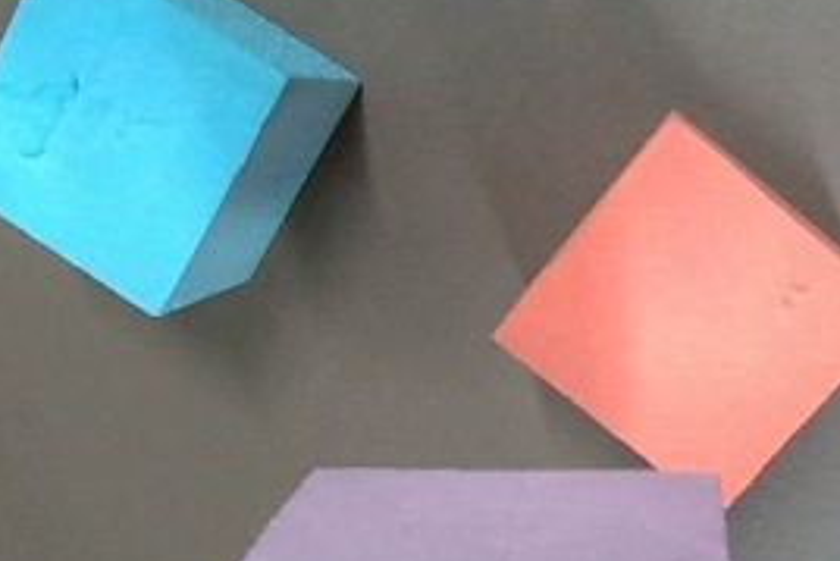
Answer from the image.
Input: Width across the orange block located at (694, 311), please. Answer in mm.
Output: 61
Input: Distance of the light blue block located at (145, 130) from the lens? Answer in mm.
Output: 259
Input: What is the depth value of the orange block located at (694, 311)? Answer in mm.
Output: 250
